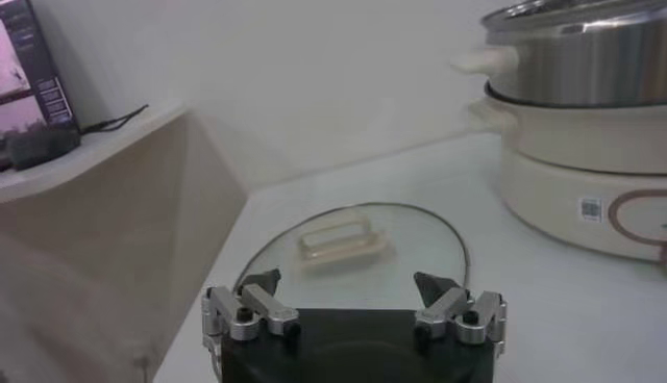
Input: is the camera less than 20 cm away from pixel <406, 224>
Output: no
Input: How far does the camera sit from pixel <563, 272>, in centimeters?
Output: 31.7 cm from the camera.
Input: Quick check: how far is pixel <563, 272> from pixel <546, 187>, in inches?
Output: They're about 3.2 in apart.
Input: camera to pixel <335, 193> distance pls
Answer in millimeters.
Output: Roughly 598 mm from the viewpoint.
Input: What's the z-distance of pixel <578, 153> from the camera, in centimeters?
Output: Pixel <578, 153> sits about 28.7 cm away.
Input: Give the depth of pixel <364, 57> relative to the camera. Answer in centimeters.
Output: Roughly 61.0 cm.
